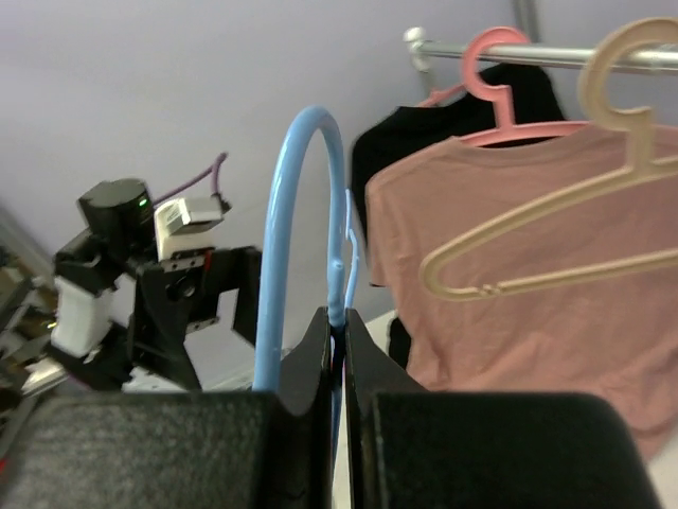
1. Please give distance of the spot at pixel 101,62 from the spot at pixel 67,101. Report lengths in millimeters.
88 millimeters
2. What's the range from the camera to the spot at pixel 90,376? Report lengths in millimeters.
549 millimeters
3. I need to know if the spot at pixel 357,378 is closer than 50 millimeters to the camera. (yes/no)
no
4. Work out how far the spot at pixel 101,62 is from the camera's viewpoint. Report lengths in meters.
0.660 meters
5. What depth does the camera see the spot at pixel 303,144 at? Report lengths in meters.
0.090 meters
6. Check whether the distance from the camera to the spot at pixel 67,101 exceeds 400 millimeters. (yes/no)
yes
